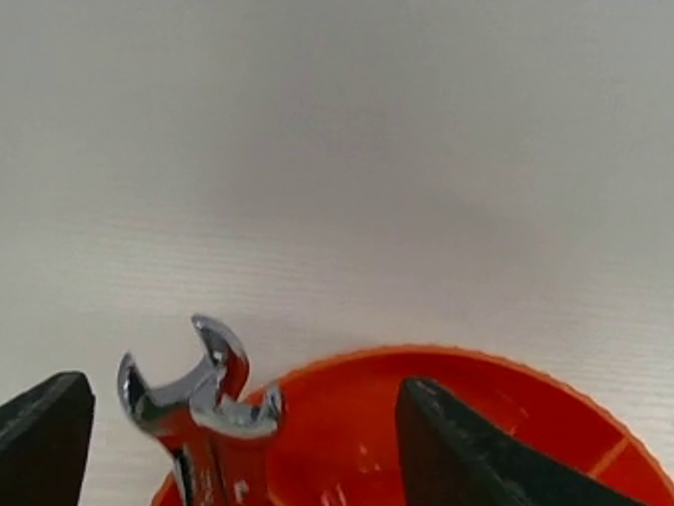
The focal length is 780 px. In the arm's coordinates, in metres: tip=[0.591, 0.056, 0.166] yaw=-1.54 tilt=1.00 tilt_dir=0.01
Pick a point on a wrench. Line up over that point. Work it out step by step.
Wrench: at (214, 435)
Spot straight below the gripper: (242, 392)
Error right in the picture ≈ -0.006 m
Error up in the picture ≈ -0.010 m
Picture right, in the arm's axes = (cos(yaw), sin(yaw)) = (cos(-1.54), sin(-1.54)) = (0.031, -1.000)
Picture up, in the arm's axes = (-sin(yaw), cos(yaw)) = (1.000, 0.031)
Move = error right × picture right + error up × picture up = -0.006 × (0.031, -1.000) + (-0.010) × (1.000, 0.031) = (-0.010, 0.006) m
Goal = tip + move = (0.591, 0.056) + (-0.010, 0.006) = (0.581, 0.062) m
Length of the move = √((-0.010)² + 0.006²) = 0.012 m
Lined up before the move (within 0.02 m)? 0.012 < 0.02, so yes
